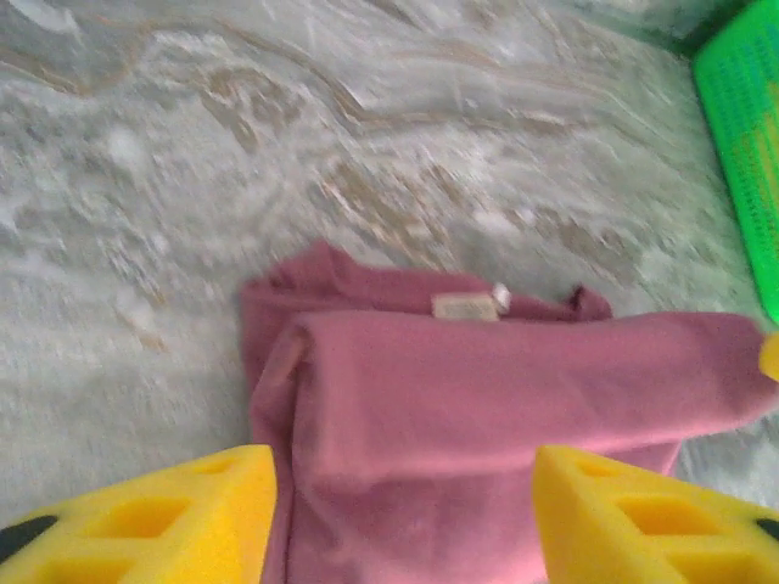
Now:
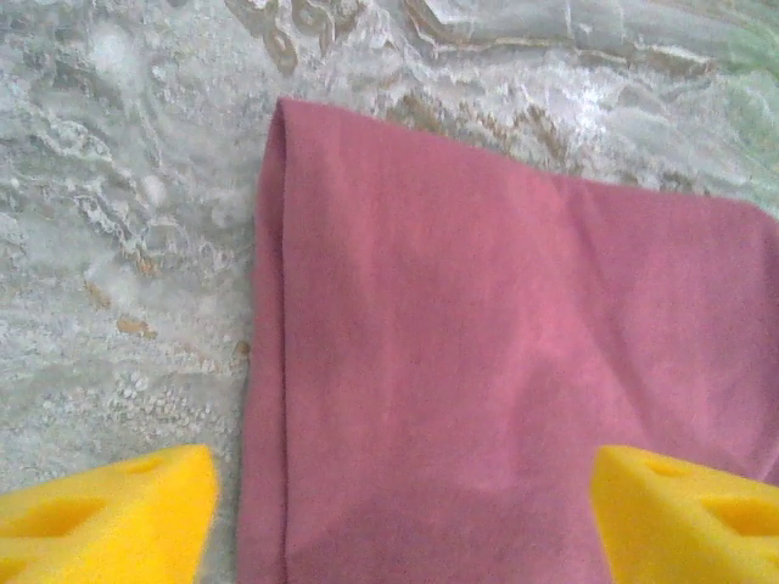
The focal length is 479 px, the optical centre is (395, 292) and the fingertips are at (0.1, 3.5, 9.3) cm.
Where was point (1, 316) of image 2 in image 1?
[57, 339]
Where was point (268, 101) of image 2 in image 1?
[239, 174]
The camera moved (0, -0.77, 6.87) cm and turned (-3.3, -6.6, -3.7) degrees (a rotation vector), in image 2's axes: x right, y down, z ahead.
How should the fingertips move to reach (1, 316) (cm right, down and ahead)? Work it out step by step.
Match in image 1: (57, 339)
Lens distortion: small
With the camera's turn undone = (57, 339) rotated by (3.3, 6.6, 3.7) degrees = (133, 290)
Disparity in x = 133 - 1 = 132 px
Pixels from centre = 133 - 395 = -262 px
Depth = (focal length · move right - pixels from centre · move ahead) / disparity = (479 · 0 - (-262) · 6.87) / 132 = (0 - (-1799.94)) / 132 = 1799.94 / 132 = 13.6 cm
Right of the camera = (x - centre x) · depth / focal length = (1 - 395) · 13.6 / 479 = -11.2 cm
Down from the camera = (y - centre y) · depth / focal length = (316 - 292) · 13.6 / 479 = 0.7 cm
From the fingertips = (right, down, depth) - fingertips = (-11.2, 0.7, 13.6) - (0.1, 3.5, 9.3) = (-11.3, -2.8, 4.3) cm
Between the fingers? no
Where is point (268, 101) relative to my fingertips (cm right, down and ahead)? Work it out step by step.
Match in image 1: (239, 174)
Lens distortion: small
With the camera's turn undone = (239, 174) rotated by (3.3, 6.6, 3.7) degrees = (305, 140)
Disparity in y = 140 - 101 = 39 px
Pixels from centre = 140 - 292 = -152 px
Depth = (focal length · move down - pixels from centre · move ahead) / disparity = (479 · (-0.77) - (-152) · 6.87) / 39 = (-368.83 - (-1044.24)) / 39 = 675.41 / 39 = 17.3 cm
Right of the camera = (x - centre x) · depth / focal length = (268 - 395) · 17.3 / 479 = -4.6 cm
Down from the camera = (y - centre y) · depth / focal length = (101 - 292) · 17.3 / 479 = -6.9 cm
From the fingertips = (right, down, depth) - fingertips = (-4.6, -6.9, 17.3) - (0.1, 3.5, 9.3) = (-4.7, -10.4, 8.0) cm
Between the fingers? no
